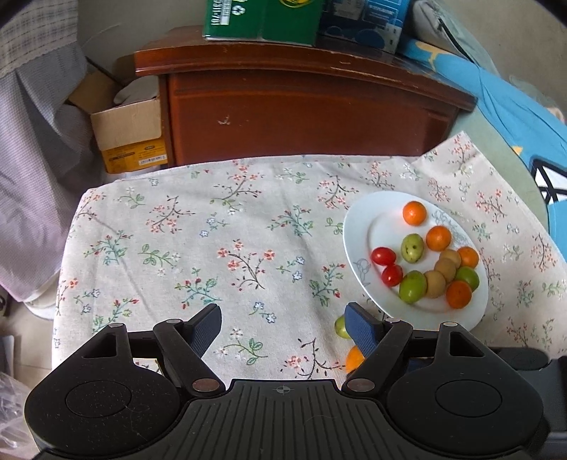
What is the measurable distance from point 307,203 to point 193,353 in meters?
0.258

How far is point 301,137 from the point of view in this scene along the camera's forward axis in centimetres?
33.2

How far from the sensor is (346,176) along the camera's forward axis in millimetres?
352

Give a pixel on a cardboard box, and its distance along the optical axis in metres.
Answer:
(129, 134), 0.361 metres

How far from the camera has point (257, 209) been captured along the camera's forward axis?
29.6cm

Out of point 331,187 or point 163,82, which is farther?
point 331,187

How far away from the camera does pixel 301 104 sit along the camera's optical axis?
0.291m

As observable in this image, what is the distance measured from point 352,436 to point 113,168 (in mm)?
526

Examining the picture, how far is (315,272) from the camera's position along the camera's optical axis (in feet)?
0.843

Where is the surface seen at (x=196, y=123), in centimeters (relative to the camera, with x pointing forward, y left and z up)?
(27.4, 10.3, 14.2)

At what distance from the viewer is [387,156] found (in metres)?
0.392

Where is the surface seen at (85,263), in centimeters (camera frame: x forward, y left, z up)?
(21.8, 20.6, -1.9)

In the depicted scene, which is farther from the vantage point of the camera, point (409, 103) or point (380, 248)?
point (409, 103)

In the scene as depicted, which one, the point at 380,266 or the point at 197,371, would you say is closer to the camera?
the point at 197,371

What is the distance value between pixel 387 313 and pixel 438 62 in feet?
1.597

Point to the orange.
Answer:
(354, 358)

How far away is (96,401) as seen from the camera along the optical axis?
43 millimetres

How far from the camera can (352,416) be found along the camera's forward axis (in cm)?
4.7

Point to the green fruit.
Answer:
(340, 327)

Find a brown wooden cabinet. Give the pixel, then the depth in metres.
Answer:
(301, 113), 0.301 metres

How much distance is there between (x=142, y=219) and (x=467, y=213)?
470 millimetres
